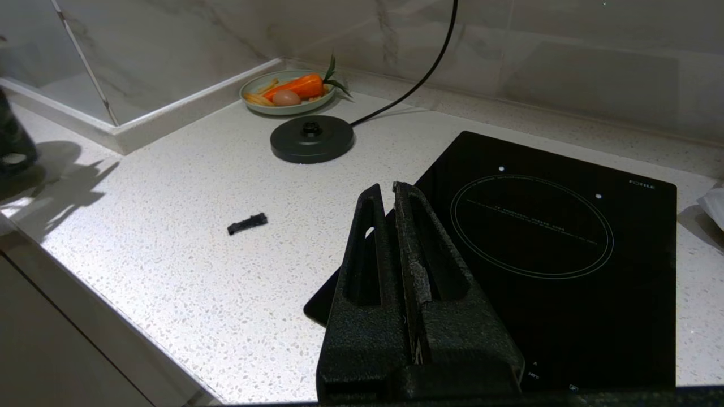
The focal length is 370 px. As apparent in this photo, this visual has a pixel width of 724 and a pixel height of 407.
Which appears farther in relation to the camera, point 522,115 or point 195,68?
point 195,68

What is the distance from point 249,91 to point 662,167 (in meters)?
0.741

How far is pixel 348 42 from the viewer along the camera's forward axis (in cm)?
74.8

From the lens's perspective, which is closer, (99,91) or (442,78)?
(99,91)

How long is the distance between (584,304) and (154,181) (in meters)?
0.588

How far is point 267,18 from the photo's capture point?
79.0 cm

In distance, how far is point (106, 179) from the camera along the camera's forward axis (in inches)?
22.12

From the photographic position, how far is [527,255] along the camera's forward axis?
16.08 inches

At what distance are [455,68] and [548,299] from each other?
44.7cm

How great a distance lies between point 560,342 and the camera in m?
0.328

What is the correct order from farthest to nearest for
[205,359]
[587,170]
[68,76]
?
[68,76]
[587,170]
[205,359]

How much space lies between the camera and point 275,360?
33.1 cm

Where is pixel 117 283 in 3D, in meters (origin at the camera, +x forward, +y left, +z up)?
(0.406, 0.274, -0.089)

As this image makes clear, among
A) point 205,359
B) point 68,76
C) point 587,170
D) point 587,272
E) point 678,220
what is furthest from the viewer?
point 68,76

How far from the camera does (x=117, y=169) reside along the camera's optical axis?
0.583 m

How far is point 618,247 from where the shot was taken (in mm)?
414

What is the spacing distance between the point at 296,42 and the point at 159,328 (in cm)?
67.6

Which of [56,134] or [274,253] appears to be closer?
[274,253]

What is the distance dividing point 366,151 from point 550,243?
1.007 ft

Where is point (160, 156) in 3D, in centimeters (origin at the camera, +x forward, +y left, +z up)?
(61.0, 33.7, 8.1)

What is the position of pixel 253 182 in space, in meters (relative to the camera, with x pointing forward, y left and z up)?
(0.544, 0.161, 0.033)

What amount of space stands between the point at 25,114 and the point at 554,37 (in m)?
1.010

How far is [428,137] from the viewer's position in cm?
62.4
